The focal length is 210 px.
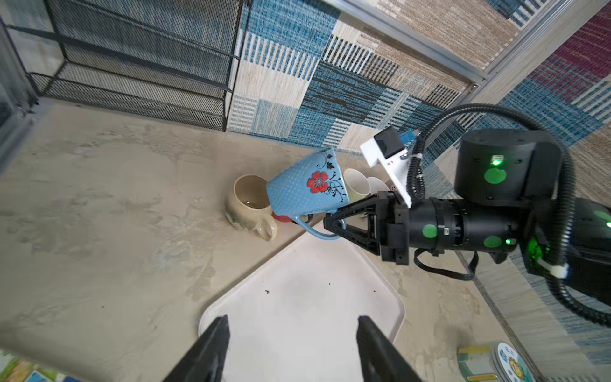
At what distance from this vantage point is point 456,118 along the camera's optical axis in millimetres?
794

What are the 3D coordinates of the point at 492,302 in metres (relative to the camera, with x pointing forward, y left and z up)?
(0.653, -0.611, -0.337)

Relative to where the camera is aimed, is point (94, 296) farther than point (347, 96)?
No

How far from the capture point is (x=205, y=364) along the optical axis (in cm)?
6.9

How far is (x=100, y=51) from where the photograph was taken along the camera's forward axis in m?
0.45

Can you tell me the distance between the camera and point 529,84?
0.62 m

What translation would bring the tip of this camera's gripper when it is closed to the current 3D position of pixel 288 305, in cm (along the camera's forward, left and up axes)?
(31.1, 0.9, -16.3)

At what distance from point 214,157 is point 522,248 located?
56.9cm

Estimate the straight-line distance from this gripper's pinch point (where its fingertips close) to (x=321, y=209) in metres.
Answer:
0.20

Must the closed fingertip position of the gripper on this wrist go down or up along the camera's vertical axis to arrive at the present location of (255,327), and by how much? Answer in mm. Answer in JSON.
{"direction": "down", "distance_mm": 176}

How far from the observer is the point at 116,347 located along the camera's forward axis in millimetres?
290

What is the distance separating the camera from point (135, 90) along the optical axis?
0.50 m

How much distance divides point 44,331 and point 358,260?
547mm

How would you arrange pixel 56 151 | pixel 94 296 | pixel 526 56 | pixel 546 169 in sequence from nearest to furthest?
1. pixel 546 169
2. pixel 94 296
3. pixel 56 151
4. pixel 526 56

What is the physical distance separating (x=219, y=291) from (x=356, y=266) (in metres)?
0.32

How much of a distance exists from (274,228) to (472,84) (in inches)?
32.33

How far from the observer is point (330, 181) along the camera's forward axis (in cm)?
26.6

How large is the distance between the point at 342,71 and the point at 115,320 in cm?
69.9

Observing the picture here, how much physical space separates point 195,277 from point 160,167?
249 millimetres

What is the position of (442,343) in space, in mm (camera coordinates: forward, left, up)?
(487, -342, -339)

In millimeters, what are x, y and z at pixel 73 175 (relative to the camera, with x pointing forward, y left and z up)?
(399, 410, 14)

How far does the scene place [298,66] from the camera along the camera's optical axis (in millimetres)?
578

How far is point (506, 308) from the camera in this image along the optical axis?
0.63 m

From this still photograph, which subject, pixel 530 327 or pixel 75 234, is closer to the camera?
pixel 75 234

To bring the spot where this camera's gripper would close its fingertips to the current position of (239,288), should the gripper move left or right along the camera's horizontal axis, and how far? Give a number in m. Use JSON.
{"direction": "left", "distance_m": 0.096}

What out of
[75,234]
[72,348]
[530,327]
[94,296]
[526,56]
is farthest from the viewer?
[526,56]

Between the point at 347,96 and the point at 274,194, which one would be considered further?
the point at 347,96
